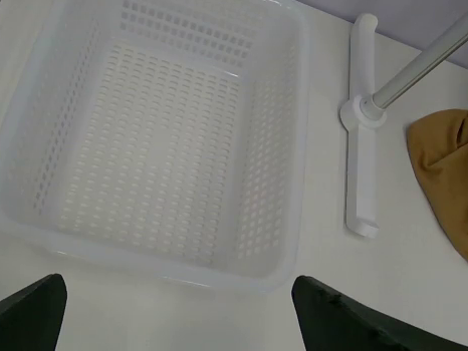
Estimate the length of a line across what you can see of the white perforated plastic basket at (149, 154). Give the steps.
Real size ≈ 27.3 cm
Opposite edges: (5, 119), (304, 143)
Size in pixels = √((304 − 5)² + (143 − 119)²) = 300 px
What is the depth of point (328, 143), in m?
0.526
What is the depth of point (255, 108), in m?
0.484
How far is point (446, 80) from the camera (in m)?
0.628
